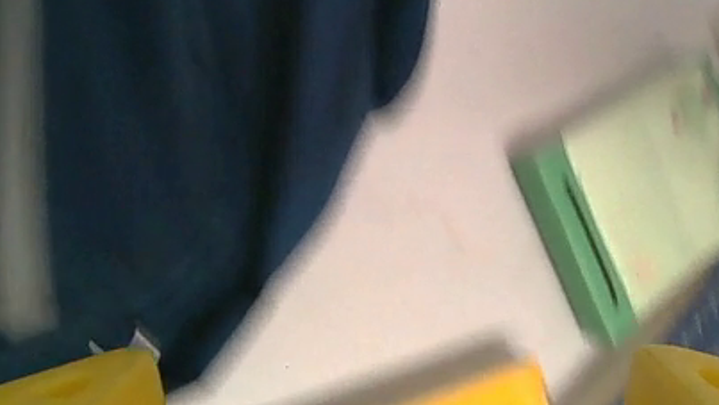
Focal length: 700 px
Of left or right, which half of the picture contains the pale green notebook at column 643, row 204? right
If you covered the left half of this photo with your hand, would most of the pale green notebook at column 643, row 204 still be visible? yes
